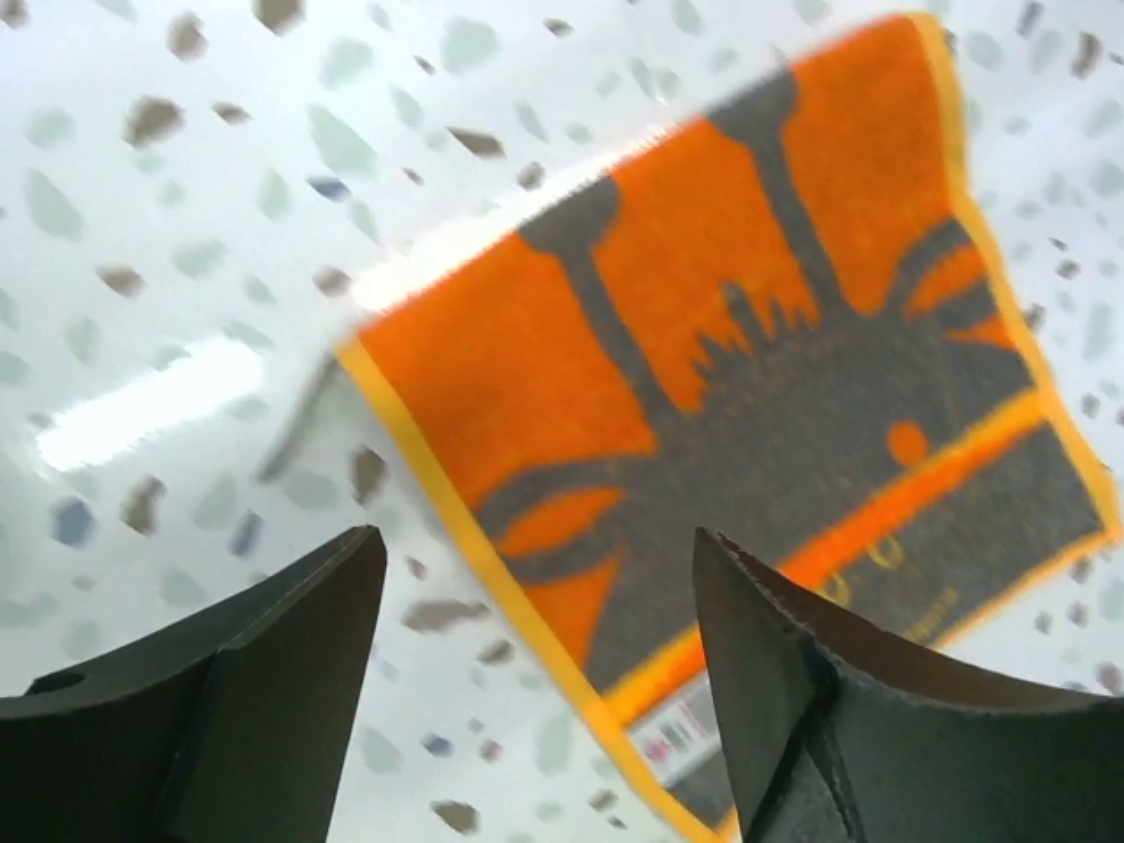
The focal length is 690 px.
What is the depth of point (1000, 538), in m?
0.312
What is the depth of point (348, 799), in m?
0.255
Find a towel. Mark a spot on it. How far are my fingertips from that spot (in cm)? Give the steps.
Where the fingertips would meet: pixel (535, 540), depth: about 14.8 cm
Towel: pixel (759, 338), depth: about 26.8 cm
Ahead = object depth - fingertip depth = 26.8 - 14.8 = 12.0 cm
Right of the fingertips: about 8.1 cm
Down from the fingertips: about -5.9 cm
Total distance = sqrt(ahead^2 + right^2 + down^2) = sqrt(12.0^2 + 8.1^2 + (-5.9)^2) = 15.6 cm
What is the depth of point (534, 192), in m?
0.249
